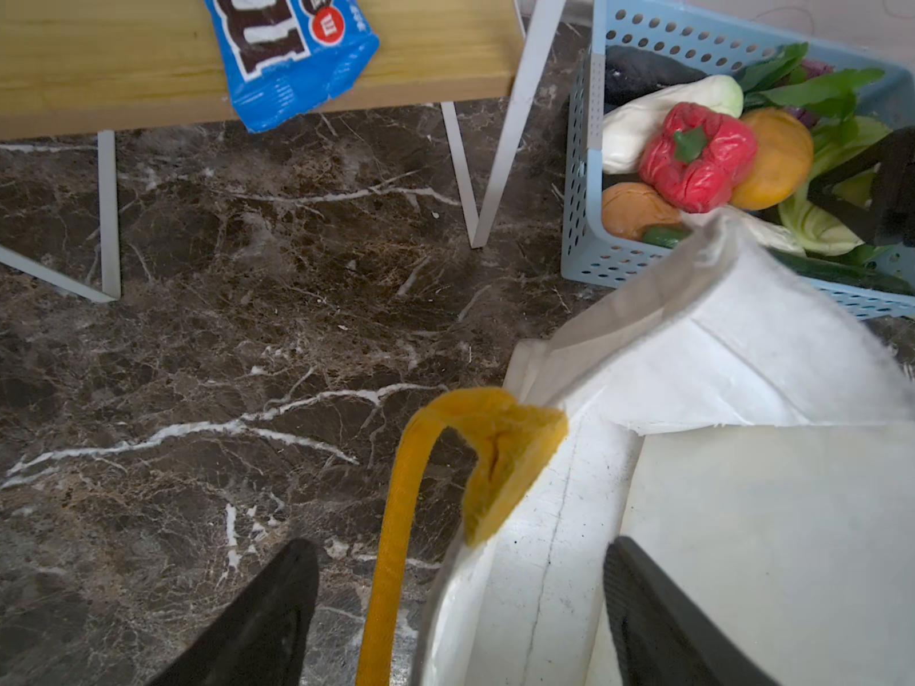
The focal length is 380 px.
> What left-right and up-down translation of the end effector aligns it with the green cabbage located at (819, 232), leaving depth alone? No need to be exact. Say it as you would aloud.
right by thirty centimetres; up by two centimetres
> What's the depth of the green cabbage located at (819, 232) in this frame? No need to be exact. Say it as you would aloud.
thirty-one centimetres
